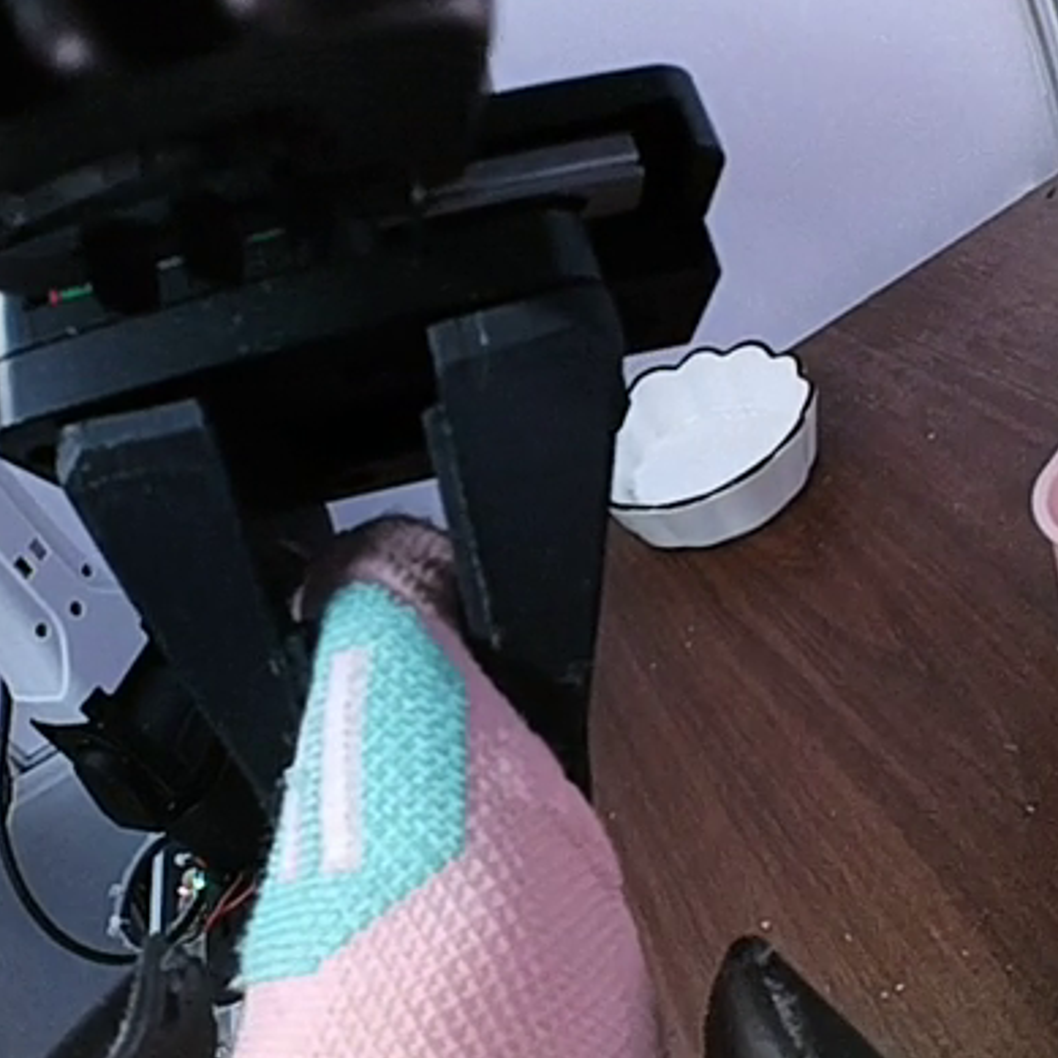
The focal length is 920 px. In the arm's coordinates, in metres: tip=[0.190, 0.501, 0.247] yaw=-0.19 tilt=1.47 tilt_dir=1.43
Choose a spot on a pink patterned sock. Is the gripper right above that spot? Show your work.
Pink patterned sock: pixel (447, 999)
Going straight down, the gripper lands at: (455, 991)
Error right in the image ≈ 0.012 m
Error up in the image ≈ -0.016 m
Image right, in the arm's axes = (cos(yaw), sin(yaw)) = (cos(-0.19), sin(-0.19)) = (0.982, -0.189)
Image up, in the arm's axes = (-sin(yaw), cos(yaw)) = (0.189, 0.982)
Move = error right × image right + error up × image up = 0.012 × (0.982, -0.189) + (-0.016) × (0.189, 0.982) = (0.009, -0.018) m
Goal = tip + move = (0.190, 0.501) + (0.009, -0.018) = (0.199, 0.483) m
Distance to move = √(0.009² + (-0.018)²) = 0.02012 m
Lined up (within 0.02 m)? 0.02012 ≥ 0.02, so no
